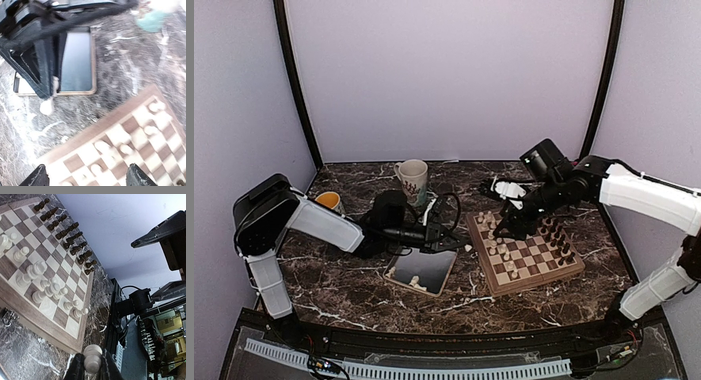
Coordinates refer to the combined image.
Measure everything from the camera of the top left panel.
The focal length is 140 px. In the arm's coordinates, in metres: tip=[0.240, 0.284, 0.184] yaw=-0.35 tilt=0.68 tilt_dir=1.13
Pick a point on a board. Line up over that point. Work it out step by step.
Board: at (82, 137)
Spot straight below the gripper: (82, 149)
Gap right in the image ≈ 0.001 m
Gap up in the image ≈ 0.022 m
Image right, in the arm's axes = (cos(yaw), sin(yaw)) = (cos(-0.35), sin(-0.35)) = (0.939, -0.343)
Image up, in the arm's axes = (-sin(yaw), cos(yaw)) = (0.343, 0.939)
Move = gap right · image right + gap up · image up = 0.001 · (0.939, -0.343) + 0.022 · (0.343, 0.939) = (0.008, 0.020) m
Target = tip + move = (0.240, 0.284) + (0.008, 0.020) = (0.248, 0.304) m
Distance to move = √(0.008² + 0.020²) = 0.022 m
Lined up before the move (within 0.02 m)? 0.022 ≥ 0.02, so no
